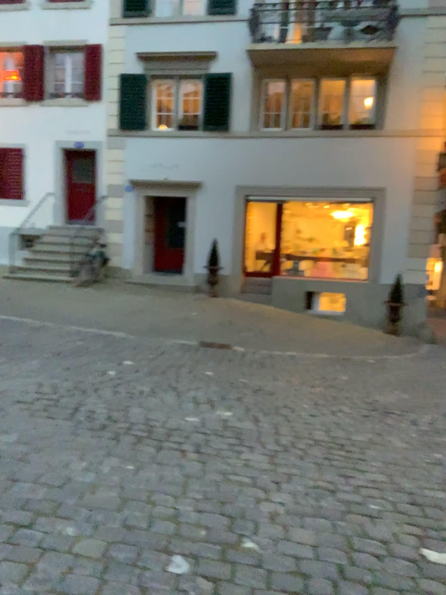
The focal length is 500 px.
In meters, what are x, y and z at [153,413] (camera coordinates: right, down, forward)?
(-0.54, 0.97, 3.90)

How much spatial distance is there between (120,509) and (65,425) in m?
1.17

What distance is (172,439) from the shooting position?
3.40 m

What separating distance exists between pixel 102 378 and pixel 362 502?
2726mm

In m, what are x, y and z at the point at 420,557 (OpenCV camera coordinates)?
(0.93, 1.25, 2.33)

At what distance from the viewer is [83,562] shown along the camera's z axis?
199cm

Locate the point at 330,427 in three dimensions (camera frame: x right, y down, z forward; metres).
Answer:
(0.88, 1.12, 4.05)

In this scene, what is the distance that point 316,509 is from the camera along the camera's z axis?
2.66 m

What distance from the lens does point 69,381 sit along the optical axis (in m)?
4.48

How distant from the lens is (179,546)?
7.17 ft

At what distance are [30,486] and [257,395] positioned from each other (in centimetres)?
261

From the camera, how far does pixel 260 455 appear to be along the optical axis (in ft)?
10.8

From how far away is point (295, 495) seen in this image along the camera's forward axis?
279 cm

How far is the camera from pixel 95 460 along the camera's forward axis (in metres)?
2.91

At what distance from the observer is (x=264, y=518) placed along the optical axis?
250 cm
